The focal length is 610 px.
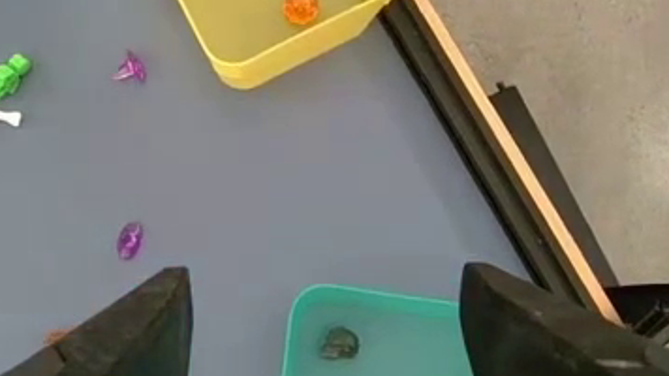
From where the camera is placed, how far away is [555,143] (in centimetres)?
131.4

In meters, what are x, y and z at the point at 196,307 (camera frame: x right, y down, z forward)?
(-0.087, 0.075, 0.377)

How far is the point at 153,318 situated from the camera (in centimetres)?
8.1

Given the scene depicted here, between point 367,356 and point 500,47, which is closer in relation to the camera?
point 367,356

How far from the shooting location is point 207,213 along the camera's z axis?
389 millimetres

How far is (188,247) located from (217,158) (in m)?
0.060

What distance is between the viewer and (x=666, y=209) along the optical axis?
131.7 cm

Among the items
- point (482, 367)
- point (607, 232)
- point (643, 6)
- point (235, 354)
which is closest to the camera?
point (482, 367)

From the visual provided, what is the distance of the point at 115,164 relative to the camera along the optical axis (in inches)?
15.31

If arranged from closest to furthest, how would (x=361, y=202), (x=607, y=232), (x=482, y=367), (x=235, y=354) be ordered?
1. (x=482, y=367)
2. (x=235, y=354)
3. (x=361, y=202)
4. (x=607, y=232)

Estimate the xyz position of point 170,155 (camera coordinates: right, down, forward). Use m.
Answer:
(-0.109, -0.022, 0.394)

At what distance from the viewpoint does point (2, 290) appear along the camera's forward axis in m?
0.366

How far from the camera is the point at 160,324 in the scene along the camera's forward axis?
0.083m

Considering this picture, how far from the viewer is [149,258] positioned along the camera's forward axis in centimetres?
38.0

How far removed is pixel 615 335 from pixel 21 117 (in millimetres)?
396

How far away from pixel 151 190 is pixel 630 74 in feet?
4.084

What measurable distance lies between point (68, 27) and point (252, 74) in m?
0.141

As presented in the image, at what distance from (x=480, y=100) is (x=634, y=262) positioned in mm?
1035

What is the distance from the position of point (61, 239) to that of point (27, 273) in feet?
0.098

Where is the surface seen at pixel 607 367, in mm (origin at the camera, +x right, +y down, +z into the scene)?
(30, 20, 71)

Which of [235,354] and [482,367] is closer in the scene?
[482,367]

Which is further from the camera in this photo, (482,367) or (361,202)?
(361,202)

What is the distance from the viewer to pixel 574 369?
0.076 metres
